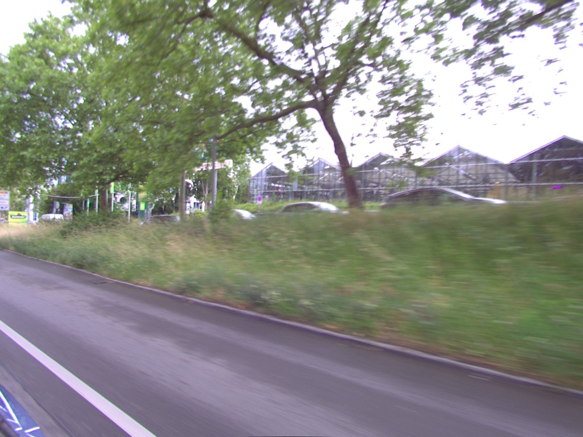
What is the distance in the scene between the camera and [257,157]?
66.7 feet

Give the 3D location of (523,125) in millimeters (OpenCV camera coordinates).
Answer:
(7543, -2952, 11843)

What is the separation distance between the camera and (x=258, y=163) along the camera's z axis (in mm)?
21094

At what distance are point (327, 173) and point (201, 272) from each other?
2820 centimetres

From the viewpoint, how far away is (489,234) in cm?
707

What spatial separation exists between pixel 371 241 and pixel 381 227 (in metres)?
0.39

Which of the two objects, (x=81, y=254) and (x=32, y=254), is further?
(x=32, y=254)

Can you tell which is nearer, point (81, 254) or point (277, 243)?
point (277, 243)

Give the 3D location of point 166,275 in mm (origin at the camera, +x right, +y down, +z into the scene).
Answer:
(-3286, 1465, 9570)

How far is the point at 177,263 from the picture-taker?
33.5 feet

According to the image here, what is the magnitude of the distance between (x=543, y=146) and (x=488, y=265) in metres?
21.5

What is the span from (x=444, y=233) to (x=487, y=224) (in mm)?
951

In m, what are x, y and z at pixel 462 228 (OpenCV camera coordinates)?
(3.65, 0.21, 7.76)

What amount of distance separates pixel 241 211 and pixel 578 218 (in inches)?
391

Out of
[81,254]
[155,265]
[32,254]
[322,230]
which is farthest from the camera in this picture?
[32,254]

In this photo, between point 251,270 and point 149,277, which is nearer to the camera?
point 251,270

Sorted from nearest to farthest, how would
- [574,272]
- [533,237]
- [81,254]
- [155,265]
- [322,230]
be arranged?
[574,272] → [533,237] → [322,230] → [155,265] → [81,254]

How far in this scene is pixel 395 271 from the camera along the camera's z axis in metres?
7.04

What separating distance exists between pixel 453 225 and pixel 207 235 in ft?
26.0

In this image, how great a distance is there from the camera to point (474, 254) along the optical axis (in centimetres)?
662

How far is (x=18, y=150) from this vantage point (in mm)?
20120

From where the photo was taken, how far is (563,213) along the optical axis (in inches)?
275

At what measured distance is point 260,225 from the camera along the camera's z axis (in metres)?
11.2
